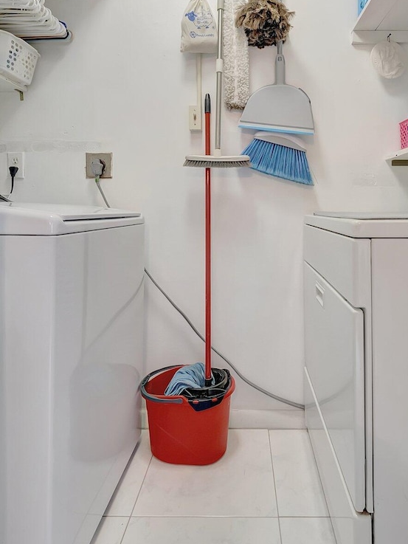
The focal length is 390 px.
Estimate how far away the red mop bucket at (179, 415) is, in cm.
121.5
